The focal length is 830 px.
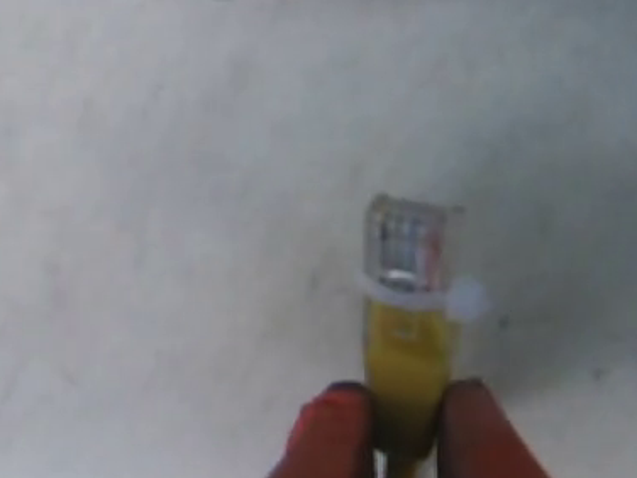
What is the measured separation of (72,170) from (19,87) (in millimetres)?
16

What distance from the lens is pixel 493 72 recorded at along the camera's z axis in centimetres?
14.2

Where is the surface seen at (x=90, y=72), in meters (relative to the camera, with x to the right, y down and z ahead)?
(-0.038, -0.028, 0.145)

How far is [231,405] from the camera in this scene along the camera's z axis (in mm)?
144

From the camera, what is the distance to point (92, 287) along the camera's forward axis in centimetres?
14.5

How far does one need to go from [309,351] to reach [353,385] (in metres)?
0.030

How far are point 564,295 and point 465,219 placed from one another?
0.022 meters

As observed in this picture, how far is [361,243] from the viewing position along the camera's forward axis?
5.63 inches

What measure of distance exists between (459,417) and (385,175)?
0.171 ft

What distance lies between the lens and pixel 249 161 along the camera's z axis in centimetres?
14.4

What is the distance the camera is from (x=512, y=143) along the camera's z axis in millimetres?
142

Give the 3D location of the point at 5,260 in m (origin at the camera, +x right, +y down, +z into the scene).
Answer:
(-0.052, 0.003, 0.146)

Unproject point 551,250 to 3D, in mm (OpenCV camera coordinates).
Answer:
(40, 2, 141)

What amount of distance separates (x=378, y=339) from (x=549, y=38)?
0.064 metres

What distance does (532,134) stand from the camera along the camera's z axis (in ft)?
0.464

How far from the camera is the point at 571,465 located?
142 mm

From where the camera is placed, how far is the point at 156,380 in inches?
5.69

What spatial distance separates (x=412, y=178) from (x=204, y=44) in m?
0.042
